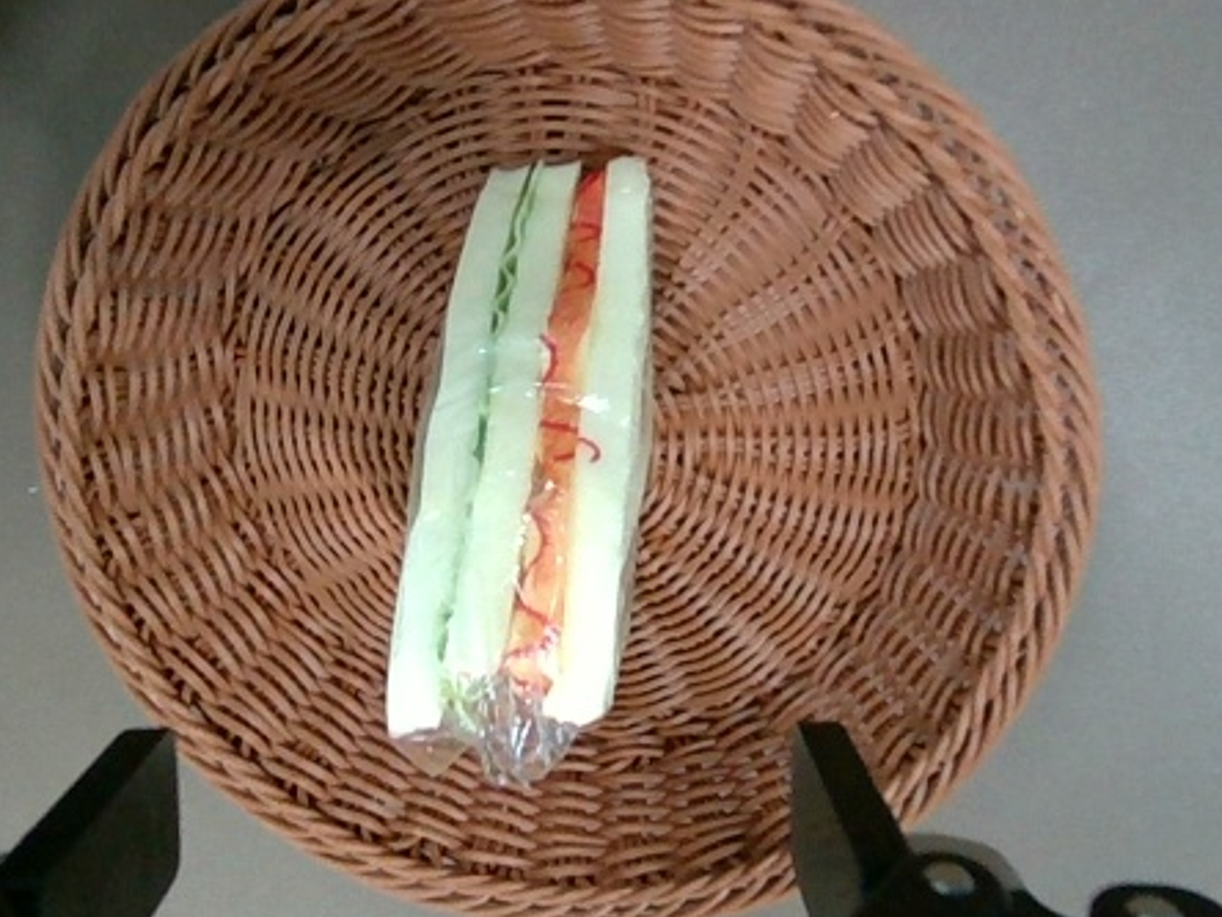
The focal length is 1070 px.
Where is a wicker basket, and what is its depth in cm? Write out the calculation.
Pixel: (906, 196)
Edges: (117, 667), (1013, 172)
Size in pixels = √((1013 − 117)² + (667 − 172)²) = 1024 px
Real size ≈ 29.1 cm
Distance from the camera = focal length × real size ÷ size in pixels = 1070 × 29.1 ÷ 1024 = 30.4 cm
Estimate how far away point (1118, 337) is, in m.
0.324
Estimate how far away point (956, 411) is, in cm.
30.8
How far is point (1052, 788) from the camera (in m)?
0.360
